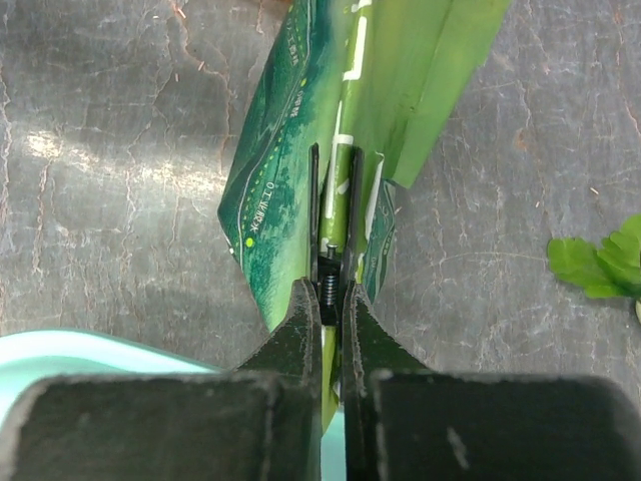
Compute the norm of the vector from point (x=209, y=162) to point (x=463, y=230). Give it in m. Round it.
0.22 m
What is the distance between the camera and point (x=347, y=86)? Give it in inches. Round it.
6 in
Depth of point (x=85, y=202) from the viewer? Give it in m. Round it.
0.32 m
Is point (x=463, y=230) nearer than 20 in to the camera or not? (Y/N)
Y
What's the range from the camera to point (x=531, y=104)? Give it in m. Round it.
0.39 m
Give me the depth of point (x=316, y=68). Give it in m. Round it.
0.21 m
